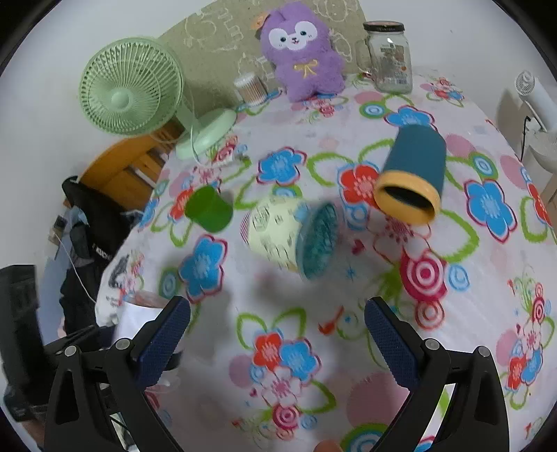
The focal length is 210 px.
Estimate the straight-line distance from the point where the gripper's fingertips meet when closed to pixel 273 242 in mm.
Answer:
55

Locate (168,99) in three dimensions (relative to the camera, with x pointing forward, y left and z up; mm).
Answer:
(284, 192, 246)

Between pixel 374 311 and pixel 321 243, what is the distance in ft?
0.347

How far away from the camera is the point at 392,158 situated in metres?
0.173

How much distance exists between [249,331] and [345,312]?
0.099 m

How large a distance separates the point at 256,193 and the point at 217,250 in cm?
9.3

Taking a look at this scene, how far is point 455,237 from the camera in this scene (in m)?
0.160

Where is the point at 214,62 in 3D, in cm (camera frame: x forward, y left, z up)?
(36.0, 14.5, 41.3)

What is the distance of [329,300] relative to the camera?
0.189 metres

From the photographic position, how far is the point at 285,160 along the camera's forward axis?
29.7 centimetres

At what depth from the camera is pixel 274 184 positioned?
283mm

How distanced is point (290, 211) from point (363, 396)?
0.568 ft

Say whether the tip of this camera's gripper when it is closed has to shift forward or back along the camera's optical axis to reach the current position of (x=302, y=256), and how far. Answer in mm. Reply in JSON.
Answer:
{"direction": "forward", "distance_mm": 32}

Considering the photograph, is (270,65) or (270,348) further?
(270,65)

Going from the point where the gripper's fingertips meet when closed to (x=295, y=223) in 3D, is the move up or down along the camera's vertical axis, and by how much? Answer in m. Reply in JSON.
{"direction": "up", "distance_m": 0.048}

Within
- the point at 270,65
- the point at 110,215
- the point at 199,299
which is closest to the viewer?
the point at 199,299

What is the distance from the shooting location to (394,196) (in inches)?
7.88

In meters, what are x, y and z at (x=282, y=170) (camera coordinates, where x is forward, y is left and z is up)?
(0.290, -0.008, 0.095)

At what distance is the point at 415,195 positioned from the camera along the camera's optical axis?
191 millimetres

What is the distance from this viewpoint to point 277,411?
156mm

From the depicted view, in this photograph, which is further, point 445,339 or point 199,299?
point 199,299

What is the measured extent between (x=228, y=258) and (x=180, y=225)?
133 mm

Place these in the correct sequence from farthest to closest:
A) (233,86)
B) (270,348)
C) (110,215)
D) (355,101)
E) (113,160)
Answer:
1. (110,215)
2. (113,160)
3. (233,86)
4. (355,101)
5. (270,348)

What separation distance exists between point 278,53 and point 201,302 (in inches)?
17.27

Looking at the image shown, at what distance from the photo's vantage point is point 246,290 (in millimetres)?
228

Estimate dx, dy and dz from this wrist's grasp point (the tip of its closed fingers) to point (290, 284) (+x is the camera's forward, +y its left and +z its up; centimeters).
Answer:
(8.3, -1.3, -1.0)

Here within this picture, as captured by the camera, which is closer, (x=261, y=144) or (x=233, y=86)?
(x=261, y=144)
